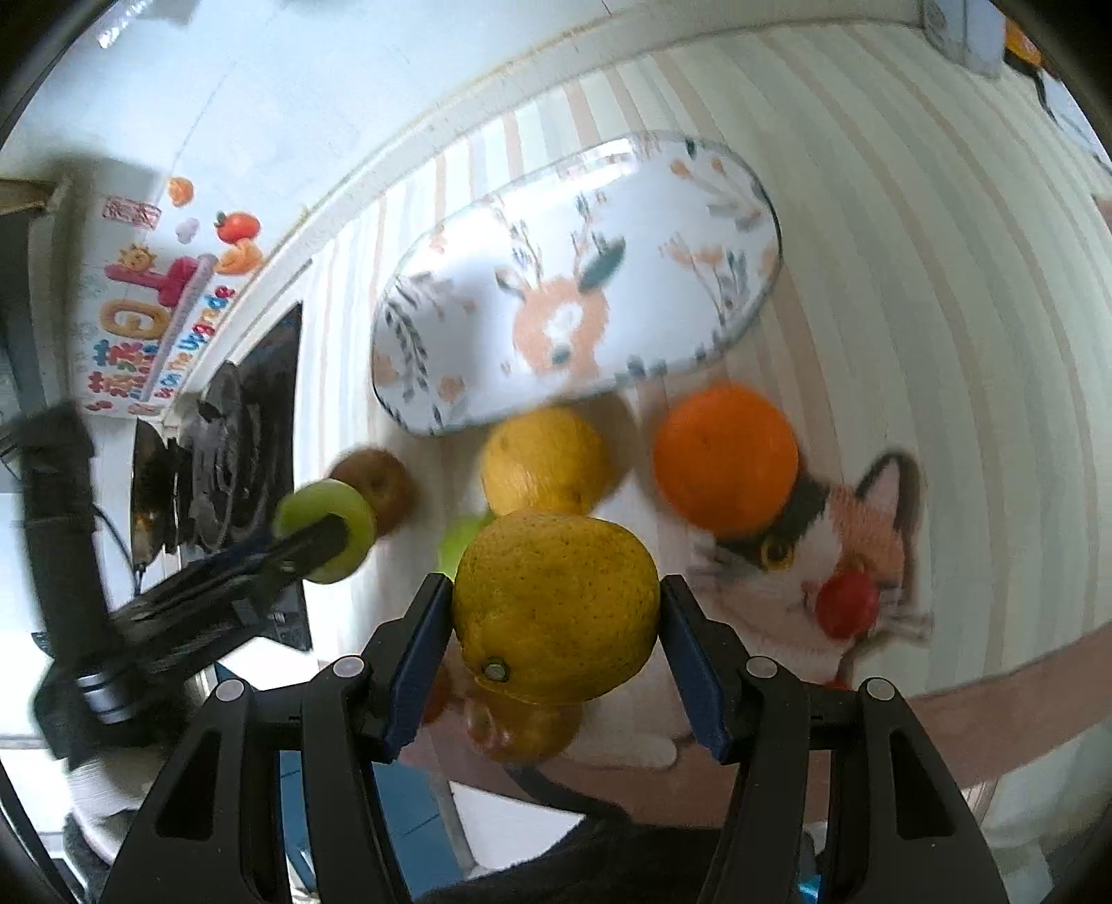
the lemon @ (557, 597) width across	50 mm
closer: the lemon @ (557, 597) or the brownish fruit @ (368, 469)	The lemon
